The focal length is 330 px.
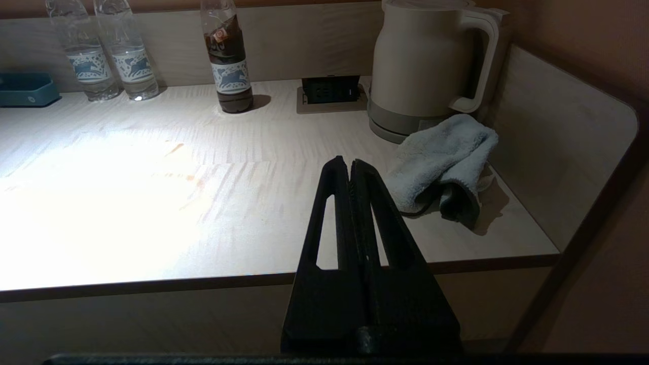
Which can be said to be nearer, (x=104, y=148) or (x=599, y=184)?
(x=599, y=184)

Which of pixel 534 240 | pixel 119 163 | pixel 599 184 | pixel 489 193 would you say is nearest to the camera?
pixel 599 184

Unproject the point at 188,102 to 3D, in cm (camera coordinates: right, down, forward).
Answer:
(-27.5, -16.5, 66.4)

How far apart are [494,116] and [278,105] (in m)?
0.380

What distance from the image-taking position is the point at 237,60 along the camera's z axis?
0.564 meters

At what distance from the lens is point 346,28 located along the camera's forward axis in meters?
0.673

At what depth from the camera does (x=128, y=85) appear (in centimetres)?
66.7

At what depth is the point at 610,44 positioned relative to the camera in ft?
0.931

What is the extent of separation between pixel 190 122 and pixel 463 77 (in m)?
0.454

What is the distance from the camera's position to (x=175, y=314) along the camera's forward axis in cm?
34.7

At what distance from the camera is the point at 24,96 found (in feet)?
2.152

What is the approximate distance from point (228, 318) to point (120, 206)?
0.657 feet

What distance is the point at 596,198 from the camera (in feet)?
0.938

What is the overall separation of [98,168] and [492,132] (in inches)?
20.93

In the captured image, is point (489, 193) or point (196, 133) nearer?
point (489, 193)

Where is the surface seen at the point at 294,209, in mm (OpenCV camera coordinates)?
(-37, 31, 398)

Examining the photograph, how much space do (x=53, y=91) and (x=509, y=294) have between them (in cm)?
90.1

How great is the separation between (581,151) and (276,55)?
0.583 m

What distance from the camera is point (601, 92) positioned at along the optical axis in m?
0.271

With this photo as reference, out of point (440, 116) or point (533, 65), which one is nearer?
point (533, 65)

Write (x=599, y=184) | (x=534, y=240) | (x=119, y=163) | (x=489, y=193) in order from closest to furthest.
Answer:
1. (x=599, y=184)
2. (x=534, y=240)
3. (x=489, y=193)
4. (x=119, y=163)

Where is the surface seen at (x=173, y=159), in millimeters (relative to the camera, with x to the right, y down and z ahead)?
(-229, -37, 495)

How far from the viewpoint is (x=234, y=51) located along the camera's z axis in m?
0.553
